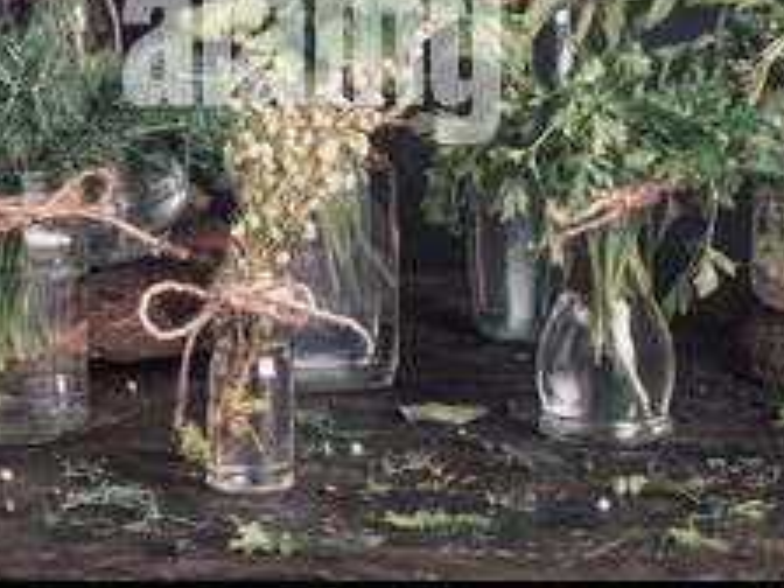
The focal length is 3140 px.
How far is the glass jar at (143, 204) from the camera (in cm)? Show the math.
Endpoints: (166, 154), (111, 267)
Actual size ≈ 9.6 cm
Apparent size = √((166 - 111)² + (267 - 154)²) = 126 px
Distance = focal length × actual size / apparent size = 3140 × 9.6 / 126 = 239.2 cm
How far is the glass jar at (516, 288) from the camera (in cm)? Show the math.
Endpoints: (517, 215), (517, 344)
Actual size ≈ 10.3 cm
Apparent size = 344 - 215 = 129 px
Distance = focal length × actual size / apparent size = 3140 × 10.3 / 129 = 250.7 cm
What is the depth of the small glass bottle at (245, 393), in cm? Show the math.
Endpoints: (248, 313), (250, 494)
Actual size ≈ 12.1 cm
Apparent size = √((250 - 248)² + (494 - 313)²) = 181 px
Distance = focal length × actual size / apparent size = 3140 × 12.1 / 181 = 209.9 cm
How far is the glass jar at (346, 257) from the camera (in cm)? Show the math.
Endpoints: (375, 150), (375, 390)
Actual size ≈ 18.0 cm
Apparent size = 390 - 150 = 240 px
Distance = focal length × actual size / apparent size = 3140 × 18.0 / 240 = 235.5 cm
